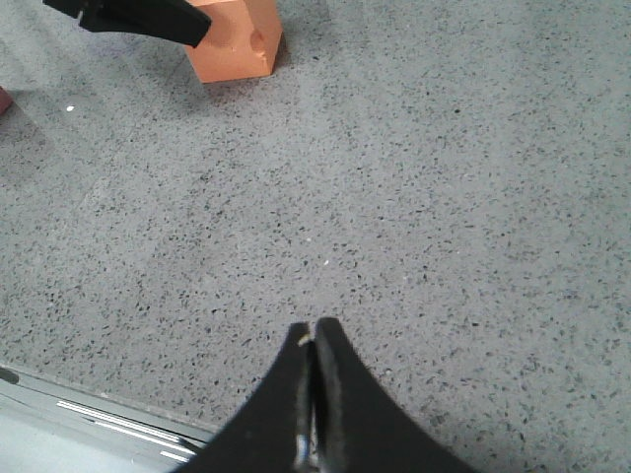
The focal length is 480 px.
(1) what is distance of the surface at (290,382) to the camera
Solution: 0.084 meters from the camera.
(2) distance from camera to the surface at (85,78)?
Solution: About 0.442 meters from the camera.
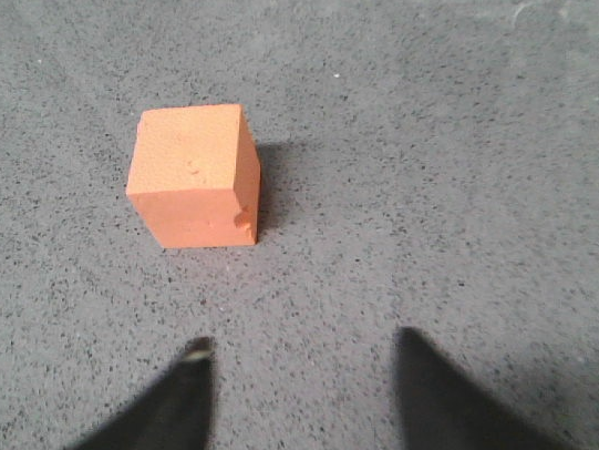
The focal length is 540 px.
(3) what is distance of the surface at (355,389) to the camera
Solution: 0.284 meters from the camera.
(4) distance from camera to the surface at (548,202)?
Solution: About 0.326 meters from the camera.
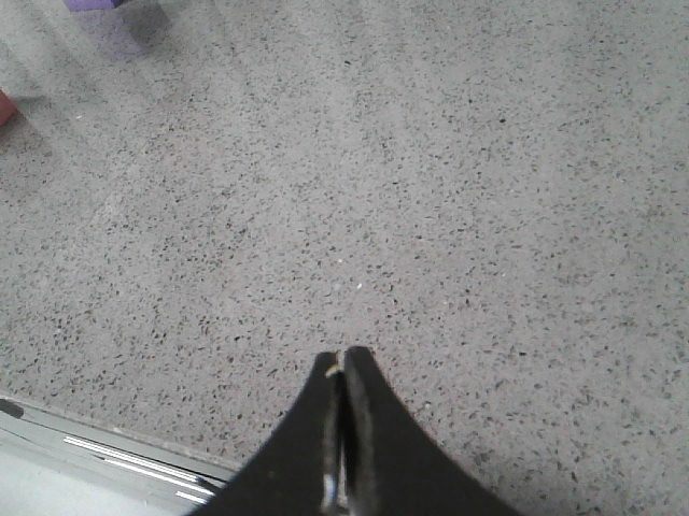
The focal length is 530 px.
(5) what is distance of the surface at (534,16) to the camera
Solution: 0.359 meters from the camera.
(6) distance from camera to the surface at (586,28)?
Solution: About 0.339 meters from the camera.
